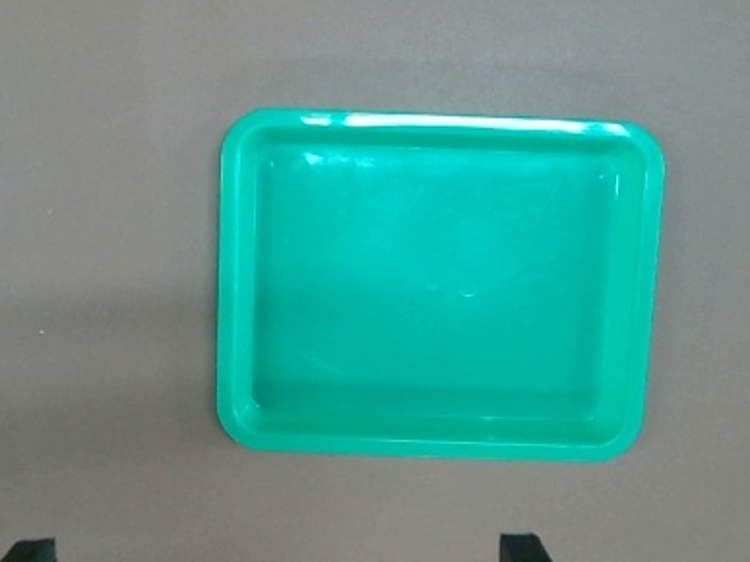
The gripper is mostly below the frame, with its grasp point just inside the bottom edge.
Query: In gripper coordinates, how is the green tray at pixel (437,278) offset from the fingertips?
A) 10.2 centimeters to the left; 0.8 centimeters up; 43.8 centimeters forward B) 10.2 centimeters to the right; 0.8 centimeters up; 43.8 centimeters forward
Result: B
